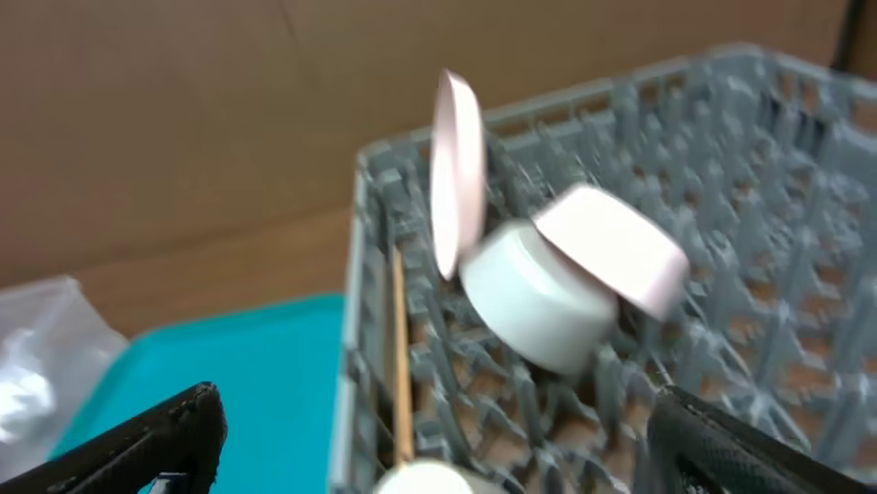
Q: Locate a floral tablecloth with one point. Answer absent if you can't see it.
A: absent
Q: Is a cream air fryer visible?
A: No.
Q: I need the distance from the fingertips to the chopstick. I need it in centimeters. A rough figure will do. Tell me briefly. Answer absent if you can't see it.
A: 31 centimetres in a straight line.
